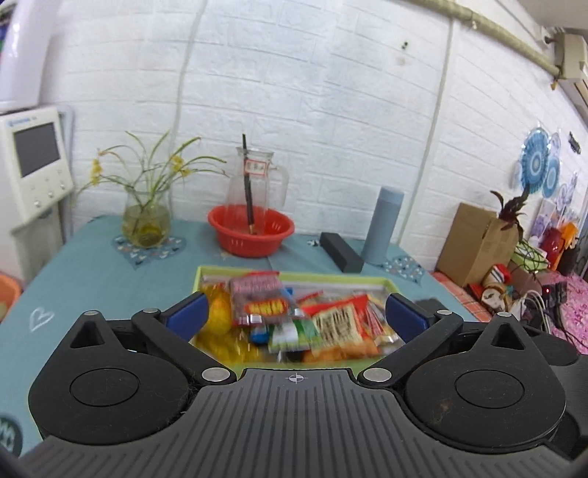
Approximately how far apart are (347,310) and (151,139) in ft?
1.867

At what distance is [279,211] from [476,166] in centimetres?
70.0

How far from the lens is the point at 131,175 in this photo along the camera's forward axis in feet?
1.886

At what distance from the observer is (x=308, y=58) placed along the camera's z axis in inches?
22.08

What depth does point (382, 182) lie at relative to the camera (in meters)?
0.744

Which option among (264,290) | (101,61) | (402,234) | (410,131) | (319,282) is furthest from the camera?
(402,234)

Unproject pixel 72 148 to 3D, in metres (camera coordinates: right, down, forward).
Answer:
(-0.584, -0.212, 0.497)

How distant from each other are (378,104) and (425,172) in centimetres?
25.5

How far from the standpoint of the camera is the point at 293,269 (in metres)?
0.564

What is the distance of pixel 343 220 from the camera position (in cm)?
76.5

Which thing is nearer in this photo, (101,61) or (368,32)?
(101,61)

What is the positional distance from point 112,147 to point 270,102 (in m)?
0.402

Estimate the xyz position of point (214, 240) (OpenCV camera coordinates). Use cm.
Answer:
(-19.4, 2.1, 60.0)

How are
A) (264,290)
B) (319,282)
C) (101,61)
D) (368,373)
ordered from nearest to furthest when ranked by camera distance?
(368,373), (264,290), (319,282), (101,61)

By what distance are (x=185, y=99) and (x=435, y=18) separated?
74.0cm

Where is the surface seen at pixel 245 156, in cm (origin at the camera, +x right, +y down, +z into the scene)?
(-11.1, -15.2, 53.9)

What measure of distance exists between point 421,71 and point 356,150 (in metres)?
0.317

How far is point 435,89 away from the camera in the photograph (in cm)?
65.6

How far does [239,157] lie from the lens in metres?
0.546

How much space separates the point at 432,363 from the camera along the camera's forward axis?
62 millimetres

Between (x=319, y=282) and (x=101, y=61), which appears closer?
(x=319, y=282)

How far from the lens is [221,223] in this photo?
60.0 centimetres

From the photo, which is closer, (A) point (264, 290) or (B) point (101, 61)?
(A) point (264, 290)
